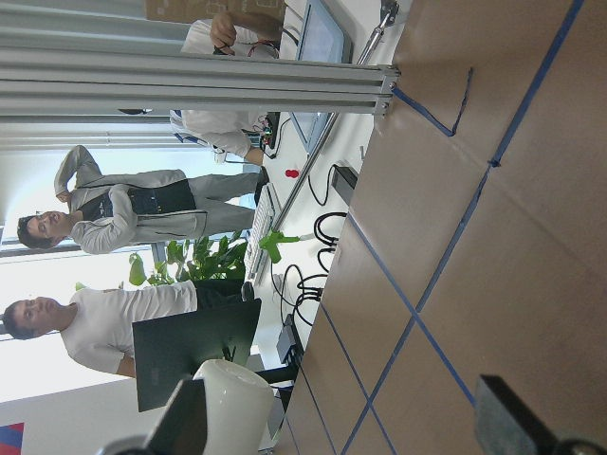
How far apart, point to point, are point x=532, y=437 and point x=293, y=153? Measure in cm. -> 113.0 cm
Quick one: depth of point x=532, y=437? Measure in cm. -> 11.0 cm
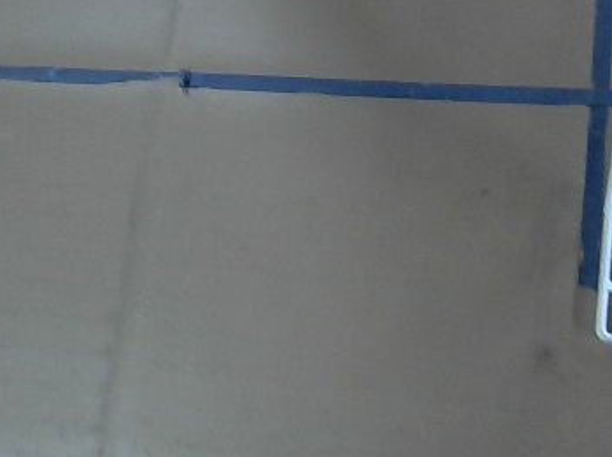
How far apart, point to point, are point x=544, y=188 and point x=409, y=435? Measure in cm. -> 15.1 cm
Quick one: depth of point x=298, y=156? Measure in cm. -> 47.3 cm
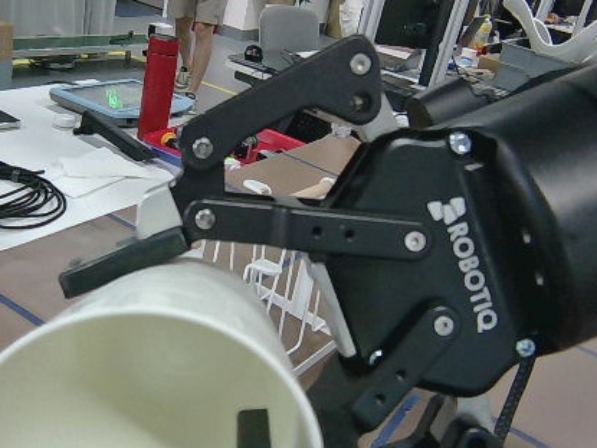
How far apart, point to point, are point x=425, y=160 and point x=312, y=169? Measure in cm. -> 107.7 cm
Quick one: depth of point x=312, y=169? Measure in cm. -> 126.0 cm
